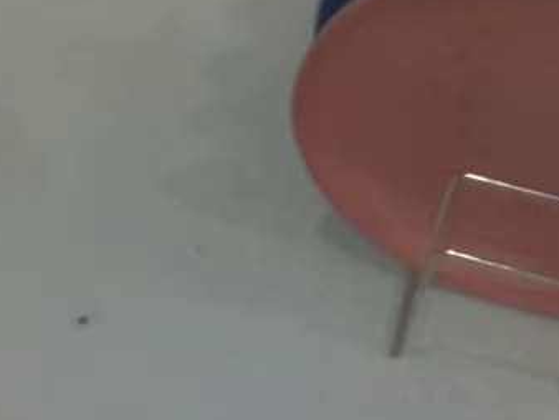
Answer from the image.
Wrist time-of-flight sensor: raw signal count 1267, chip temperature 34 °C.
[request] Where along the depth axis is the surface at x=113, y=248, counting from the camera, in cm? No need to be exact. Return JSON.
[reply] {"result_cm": 51}
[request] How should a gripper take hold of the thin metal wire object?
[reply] Grip one of its wires gently so that it doesn't bend or knock what is next to it.
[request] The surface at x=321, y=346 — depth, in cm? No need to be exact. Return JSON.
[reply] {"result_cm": 47}
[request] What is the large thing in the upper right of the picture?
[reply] It is a reddish-pink, rounded dish that looks like a plate.
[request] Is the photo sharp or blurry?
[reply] It is rather soft and blurry.
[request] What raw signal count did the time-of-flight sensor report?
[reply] 1267 counts
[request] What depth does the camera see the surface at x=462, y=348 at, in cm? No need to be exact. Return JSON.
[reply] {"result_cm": 47}
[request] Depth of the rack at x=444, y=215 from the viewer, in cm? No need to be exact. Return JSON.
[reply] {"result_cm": 46}
